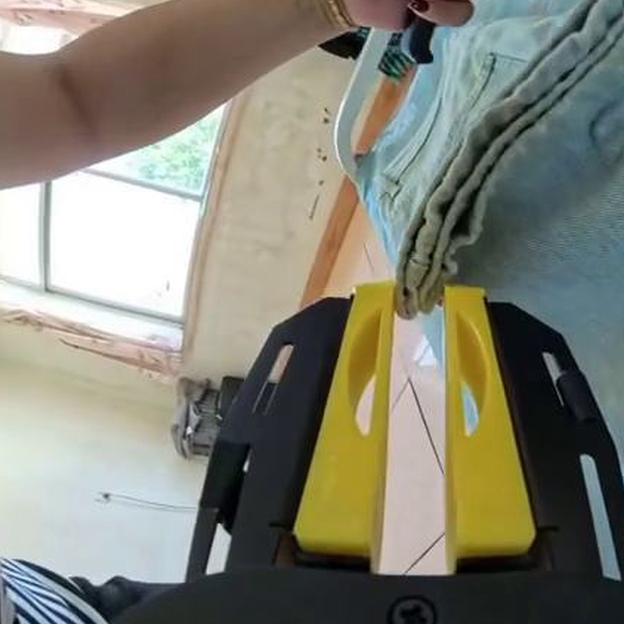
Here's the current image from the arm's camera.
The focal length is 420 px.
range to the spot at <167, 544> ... 2.17 meters
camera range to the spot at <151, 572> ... 2.01 meters
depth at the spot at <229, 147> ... 1.98 meters
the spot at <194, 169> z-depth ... 2.20 meters
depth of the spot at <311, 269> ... 2.38 meters
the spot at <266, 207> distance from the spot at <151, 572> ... 2.10 meters
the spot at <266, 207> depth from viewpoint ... 2.17 meters
